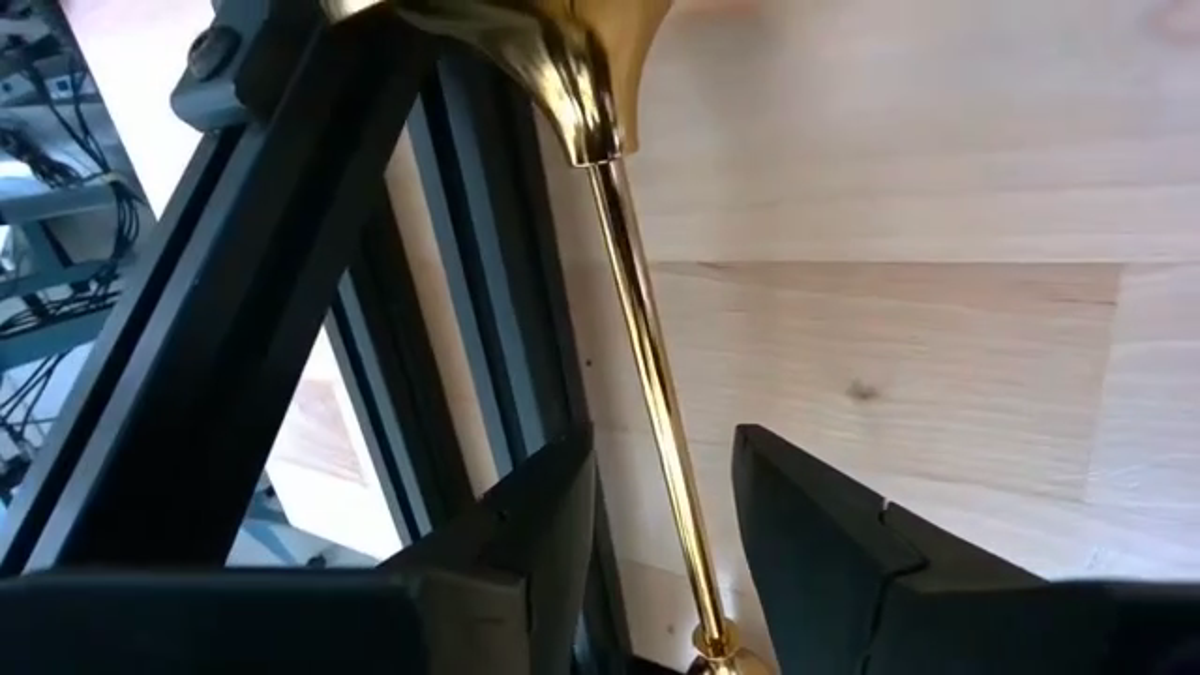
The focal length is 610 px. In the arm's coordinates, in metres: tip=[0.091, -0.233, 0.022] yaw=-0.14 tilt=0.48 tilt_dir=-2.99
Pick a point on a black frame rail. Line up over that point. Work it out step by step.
Black frame rail: pixel (282, 321)
Where the gripper would land: (721, 361)
Gap right in the image ≈ -0.048 m
Gap up in the image ≈ 0.031 m
Image right, in the arm's axes = (cos(yaw), sin(yaw)) = (cos(-0.14), sin(-0.14)) = (0.990, -0.140)
Image up, in the arm's axes = (-sin(yaw), cos(yaw)) = (0.140, 0.990)
Move = gap right × image right + gap up × image up = -0.048 × (0.990, -0.140) + 0.031 × (0.140, 0.990) = (-0.043, 0.037) m
Target = tip + move = (0.091, -0.233) + (-0.043, 0.037) = (0.048, -0.196) m
Length of the move = √((-0.043)² + 0.037²) = 0.057 m
Lined up before the move (within 0.02 m)? 0.057 ≥ 0.02, so no
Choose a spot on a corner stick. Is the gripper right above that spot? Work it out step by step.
Corner stick: pixel (645, 338)
Where the gripper would land: (721, 361)
Gap right in the image ≈ -0.005 m
Gap up in the image ≈ 0.021 m
Image right, in the arm's axes = (cos(yaw), sin(yaw)) = (cos(-0.14), sin(-0.14)) = (0.990, -0.140)
Image up, in the arm's axes = (-sin(yaw), cos(yaw)) = (0.140, 0.990)
Move = gap right × image right + gap up × image up = -0.005 × (0.990, -0.140) + 0.021 × (0.140, 0.990) = (-0.002, 0.021) m
Target = tip + move = (0.091, -0.233) + (-0.002, 0.021) = (0.089, -0.212) m
Length of the move = √((-0.002)² + 0.021²) = 0.021 m
Lined up (within 0.02 m)? 0.021 ≥ 0.02, so no
